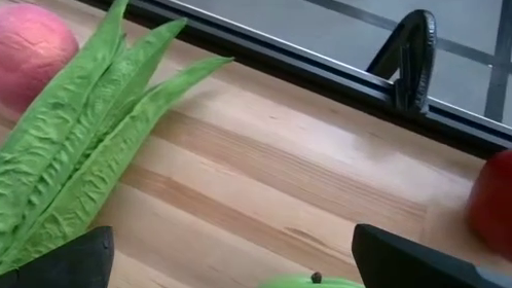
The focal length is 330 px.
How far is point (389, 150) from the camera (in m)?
0.26
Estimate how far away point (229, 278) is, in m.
0.21
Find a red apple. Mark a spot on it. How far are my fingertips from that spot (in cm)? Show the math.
Where the fingertips would meet: pixel (239, 237), depth ≈ 10.9 cm
Red apple: pixel (499, 203), depth ≈ 19.8 cm
Ahead = object depth − fingertip depth = 19.8 − 10.9 = 8.9 cm
Right of the fingertips ≈ 16.4 cm
Down from the fingertips ≈ -0.5 cm
Straight-line distance = √(ahead² + right² + down²) = √(8.9² + 16.4² + (-0.5)²) = 18.7 cm
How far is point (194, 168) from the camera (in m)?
0.24
